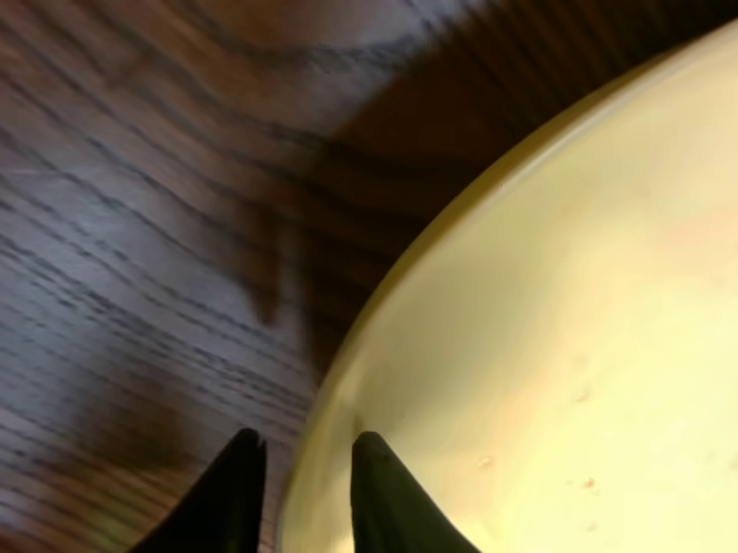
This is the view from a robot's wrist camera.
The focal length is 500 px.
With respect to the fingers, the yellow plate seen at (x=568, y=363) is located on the right.
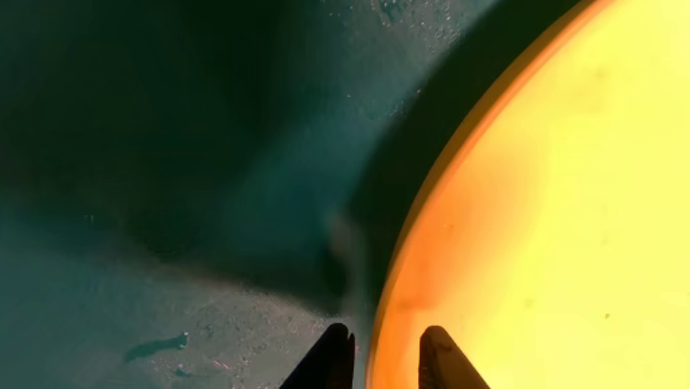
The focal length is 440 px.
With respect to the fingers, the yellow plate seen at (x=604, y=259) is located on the right.
